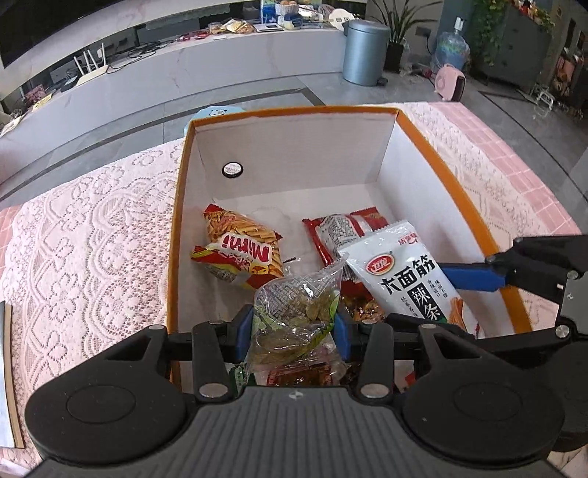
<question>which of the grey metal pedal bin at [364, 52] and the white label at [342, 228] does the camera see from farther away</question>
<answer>the grey metal pedal bin</answer>
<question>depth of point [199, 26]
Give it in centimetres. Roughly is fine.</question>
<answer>119 cm</answer>
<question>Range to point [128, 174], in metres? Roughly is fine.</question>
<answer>0.34 m</answer>
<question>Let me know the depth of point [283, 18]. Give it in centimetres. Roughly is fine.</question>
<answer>116 cm</answer>
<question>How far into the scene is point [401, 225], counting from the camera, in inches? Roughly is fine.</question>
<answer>7 in</answer>
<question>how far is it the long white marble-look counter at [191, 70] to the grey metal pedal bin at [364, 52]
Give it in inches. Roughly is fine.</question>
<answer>37 in</answer>
